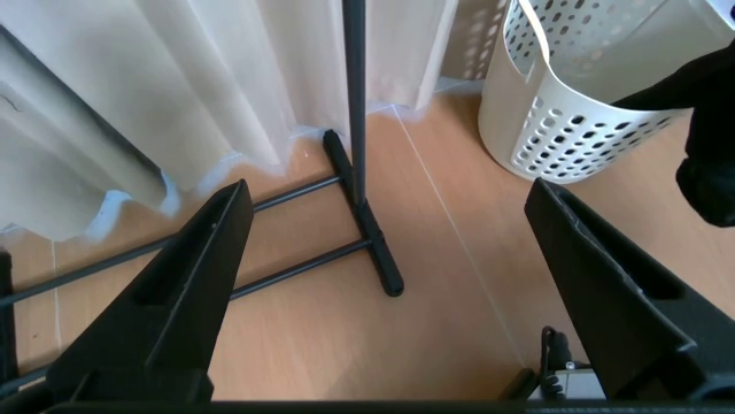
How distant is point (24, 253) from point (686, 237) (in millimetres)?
1496

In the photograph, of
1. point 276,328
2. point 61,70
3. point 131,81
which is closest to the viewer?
point 61,70

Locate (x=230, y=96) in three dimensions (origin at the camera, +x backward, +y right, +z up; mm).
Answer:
(-641, -227, 191)

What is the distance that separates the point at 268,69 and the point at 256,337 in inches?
20.58

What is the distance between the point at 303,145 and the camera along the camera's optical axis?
933 mm

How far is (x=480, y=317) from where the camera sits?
76.4 centimetres

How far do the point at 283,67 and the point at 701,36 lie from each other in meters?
0.817

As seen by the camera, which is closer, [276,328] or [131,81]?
[131,81]

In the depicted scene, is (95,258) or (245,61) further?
(95,258)

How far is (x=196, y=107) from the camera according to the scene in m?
0.705

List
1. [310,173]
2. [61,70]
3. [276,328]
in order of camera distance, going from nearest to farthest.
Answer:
1. [61,70]
2. [276,328]
3. [310,173]

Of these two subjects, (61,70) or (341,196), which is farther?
(341,196)

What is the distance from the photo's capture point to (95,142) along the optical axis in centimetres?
61.4

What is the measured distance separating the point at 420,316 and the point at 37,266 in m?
0.856

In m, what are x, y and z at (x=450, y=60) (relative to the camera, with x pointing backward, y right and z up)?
(-0.904, 0.211, 0.355)

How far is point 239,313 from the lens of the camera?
782 mm

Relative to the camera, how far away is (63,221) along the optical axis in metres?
0.784

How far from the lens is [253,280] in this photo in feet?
2.663

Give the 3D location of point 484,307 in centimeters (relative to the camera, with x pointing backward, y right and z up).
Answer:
(-77.3, 24.8, -20.6)

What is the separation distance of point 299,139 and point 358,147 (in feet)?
1.229

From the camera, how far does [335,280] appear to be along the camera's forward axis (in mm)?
803

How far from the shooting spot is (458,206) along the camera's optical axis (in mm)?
866

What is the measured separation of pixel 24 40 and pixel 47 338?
2.077 ft
